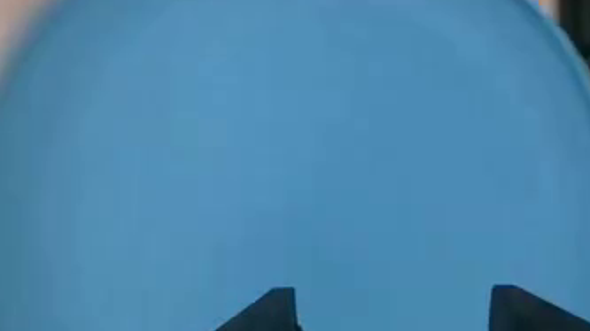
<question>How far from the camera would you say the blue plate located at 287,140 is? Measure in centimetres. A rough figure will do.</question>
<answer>24 centimetres.</answer>
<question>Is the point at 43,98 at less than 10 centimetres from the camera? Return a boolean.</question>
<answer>False</answer>
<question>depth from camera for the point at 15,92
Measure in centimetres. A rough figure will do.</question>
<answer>23 centimetres.</answer>
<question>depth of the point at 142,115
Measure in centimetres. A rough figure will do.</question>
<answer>24 centimetres.</answer>
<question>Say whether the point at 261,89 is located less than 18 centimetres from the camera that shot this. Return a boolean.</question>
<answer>False</answer>
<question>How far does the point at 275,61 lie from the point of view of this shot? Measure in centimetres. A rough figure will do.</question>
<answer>24 centimetres.</answer>
